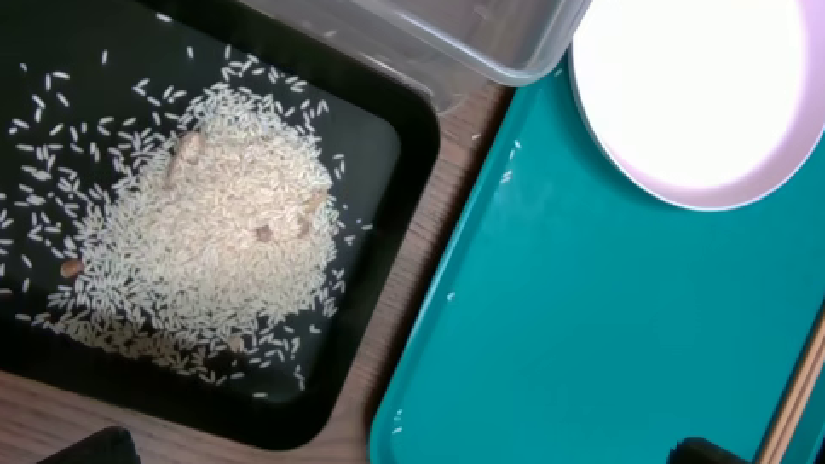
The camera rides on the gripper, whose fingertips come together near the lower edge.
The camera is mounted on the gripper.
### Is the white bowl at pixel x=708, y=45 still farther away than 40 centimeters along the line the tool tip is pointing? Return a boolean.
False

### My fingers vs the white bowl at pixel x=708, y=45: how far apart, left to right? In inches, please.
7 inches to the right, more or less.

